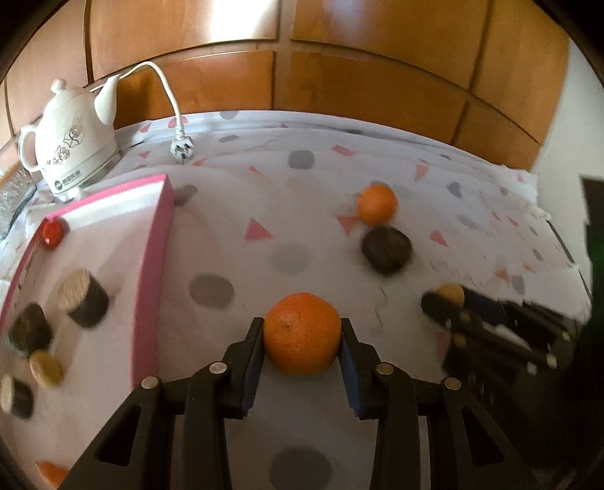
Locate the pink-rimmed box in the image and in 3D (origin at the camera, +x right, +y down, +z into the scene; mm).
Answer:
(154, 271), at (-94, 6, 129)

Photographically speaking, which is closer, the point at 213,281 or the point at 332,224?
the point at 213,281

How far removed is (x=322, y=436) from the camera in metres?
0.09

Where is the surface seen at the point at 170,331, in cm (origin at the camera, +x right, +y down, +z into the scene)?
(-7.8, 4.1, 11.8)

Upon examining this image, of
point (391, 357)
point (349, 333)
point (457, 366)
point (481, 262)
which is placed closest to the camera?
point (457, 366)

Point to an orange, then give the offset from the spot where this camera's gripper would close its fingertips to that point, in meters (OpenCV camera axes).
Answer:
(302, 333), offset (0.001, -0.004, -0.034)

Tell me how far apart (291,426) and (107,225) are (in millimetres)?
230

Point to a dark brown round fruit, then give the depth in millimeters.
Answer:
[385, 249], 160 millimeters

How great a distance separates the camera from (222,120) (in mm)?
304

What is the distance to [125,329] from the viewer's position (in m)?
0.11

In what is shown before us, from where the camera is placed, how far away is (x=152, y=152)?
0.897ft

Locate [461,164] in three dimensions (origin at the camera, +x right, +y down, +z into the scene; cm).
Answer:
(32.5, -19.8, 35.3)

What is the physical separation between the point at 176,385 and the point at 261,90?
0.41 m

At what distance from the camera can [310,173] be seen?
0.24 meters

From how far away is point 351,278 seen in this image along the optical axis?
0.16 metres

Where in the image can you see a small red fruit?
(51, 234)

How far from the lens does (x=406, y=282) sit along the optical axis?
0.17 m

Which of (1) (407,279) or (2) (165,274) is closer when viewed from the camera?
(2) (165,274)

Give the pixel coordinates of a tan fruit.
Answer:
(45, 368)

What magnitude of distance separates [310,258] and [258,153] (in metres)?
0.15

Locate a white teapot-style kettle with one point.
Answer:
(71, 139)

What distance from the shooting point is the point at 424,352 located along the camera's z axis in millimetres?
129

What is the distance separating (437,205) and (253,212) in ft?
0.72
